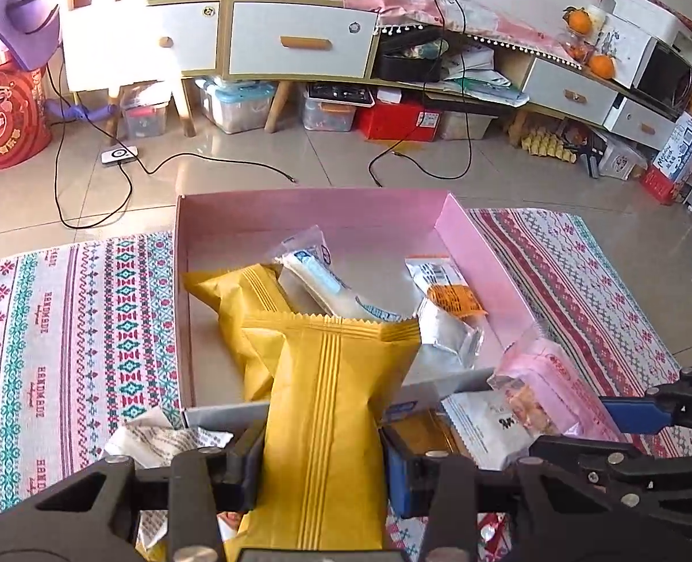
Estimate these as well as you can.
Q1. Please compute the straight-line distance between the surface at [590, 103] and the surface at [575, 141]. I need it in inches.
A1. 9.1 in

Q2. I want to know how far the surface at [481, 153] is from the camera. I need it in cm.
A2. 136.9 cm

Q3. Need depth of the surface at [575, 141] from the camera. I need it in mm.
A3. 1533 mm

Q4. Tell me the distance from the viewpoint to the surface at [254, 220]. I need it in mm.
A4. 365 mm

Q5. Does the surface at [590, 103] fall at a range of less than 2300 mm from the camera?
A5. Yep

